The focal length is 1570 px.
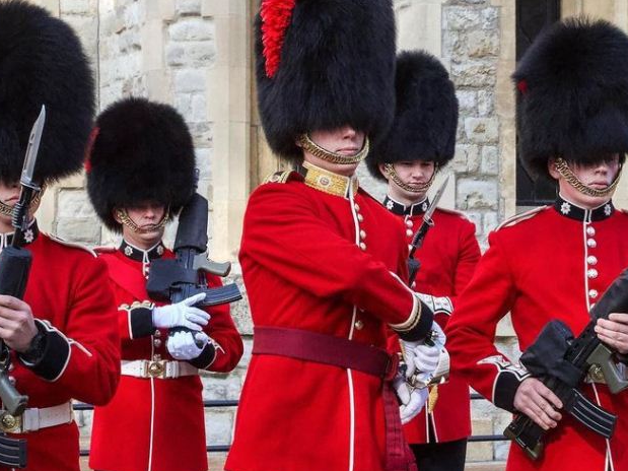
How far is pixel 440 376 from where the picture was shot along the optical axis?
3751 millimetres

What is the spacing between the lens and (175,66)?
9913 millimetres

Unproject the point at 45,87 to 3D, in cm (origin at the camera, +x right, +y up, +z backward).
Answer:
(-65, 36, -376)

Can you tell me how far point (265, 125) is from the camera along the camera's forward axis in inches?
160

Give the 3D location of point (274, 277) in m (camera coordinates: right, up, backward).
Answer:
(-0.09, -0.10, -3.75)

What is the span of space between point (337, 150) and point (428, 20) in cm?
555

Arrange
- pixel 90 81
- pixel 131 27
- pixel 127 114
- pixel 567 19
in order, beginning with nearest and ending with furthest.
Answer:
pixel 90 81
pixel 567 19
pixel 127 114
pixel 131 27

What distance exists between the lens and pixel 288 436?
367 centimetres

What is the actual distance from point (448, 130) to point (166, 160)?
1195 millimetres

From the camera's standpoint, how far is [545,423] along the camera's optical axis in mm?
3957

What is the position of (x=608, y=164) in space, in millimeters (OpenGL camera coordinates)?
(809, 194, -4340)

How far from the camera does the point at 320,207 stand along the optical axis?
3754mm

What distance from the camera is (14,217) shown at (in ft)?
11.0

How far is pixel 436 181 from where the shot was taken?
9.17 meters

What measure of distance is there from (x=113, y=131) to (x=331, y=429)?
2.33 m

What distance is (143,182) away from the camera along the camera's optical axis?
5.46 m

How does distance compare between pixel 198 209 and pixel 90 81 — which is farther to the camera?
pixel 198 209

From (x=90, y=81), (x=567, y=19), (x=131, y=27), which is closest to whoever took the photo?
(x=90, y=81)

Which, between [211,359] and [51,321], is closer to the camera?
[51,321]

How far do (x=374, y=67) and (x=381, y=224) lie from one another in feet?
1.46

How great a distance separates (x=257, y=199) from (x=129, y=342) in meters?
1.36

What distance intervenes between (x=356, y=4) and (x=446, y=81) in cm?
232

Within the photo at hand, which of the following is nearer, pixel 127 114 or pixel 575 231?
pixel 575 231
